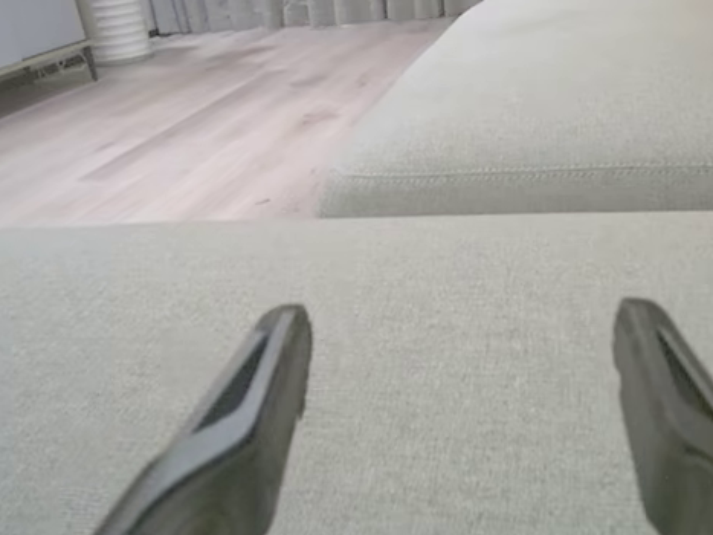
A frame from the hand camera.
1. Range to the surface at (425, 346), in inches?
13.1in.
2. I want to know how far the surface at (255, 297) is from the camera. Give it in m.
0.406m.
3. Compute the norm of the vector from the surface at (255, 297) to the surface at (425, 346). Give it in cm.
11.2cm.
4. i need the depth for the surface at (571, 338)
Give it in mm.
321mm.
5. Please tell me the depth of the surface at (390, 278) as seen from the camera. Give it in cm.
40.0cm.
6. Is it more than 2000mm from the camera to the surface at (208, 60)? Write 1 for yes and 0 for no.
1
